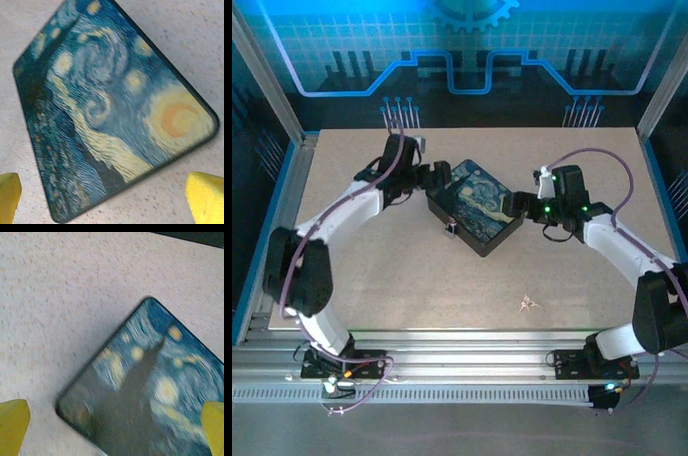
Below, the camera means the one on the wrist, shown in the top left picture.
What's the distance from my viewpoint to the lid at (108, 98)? 173 mm
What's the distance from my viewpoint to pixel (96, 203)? 160 mm
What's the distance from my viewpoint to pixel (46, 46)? 242 mm
